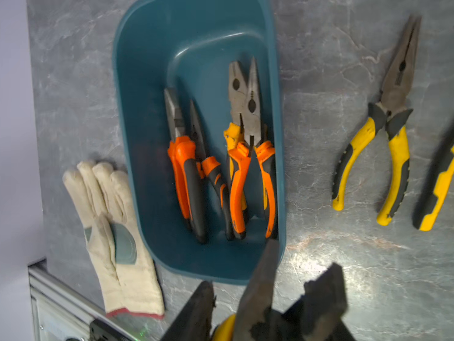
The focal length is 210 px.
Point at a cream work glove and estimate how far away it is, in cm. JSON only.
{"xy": [96, 186], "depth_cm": 31.7}
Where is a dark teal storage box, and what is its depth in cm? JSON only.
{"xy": [180, 41], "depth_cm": 22.6}
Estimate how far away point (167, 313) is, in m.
0.333
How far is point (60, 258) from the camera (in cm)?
41.8
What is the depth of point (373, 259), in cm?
21.0
